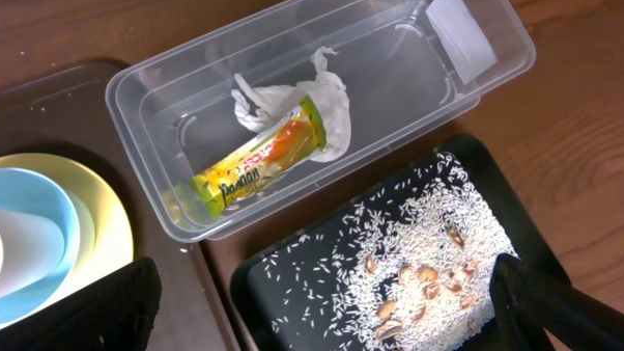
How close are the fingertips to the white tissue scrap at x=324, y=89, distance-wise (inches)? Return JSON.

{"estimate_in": 9.5}

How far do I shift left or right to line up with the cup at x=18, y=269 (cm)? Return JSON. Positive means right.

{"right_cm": -20.3}

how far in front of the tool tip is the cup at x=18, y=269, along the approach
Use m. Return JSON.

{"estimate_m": 0.102}

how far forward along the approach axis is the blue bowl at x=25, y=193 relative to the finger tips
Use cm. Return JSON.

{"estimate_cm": 16.2}

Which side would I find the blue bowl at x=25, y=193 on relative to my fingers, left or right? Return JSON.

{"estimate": "left"}

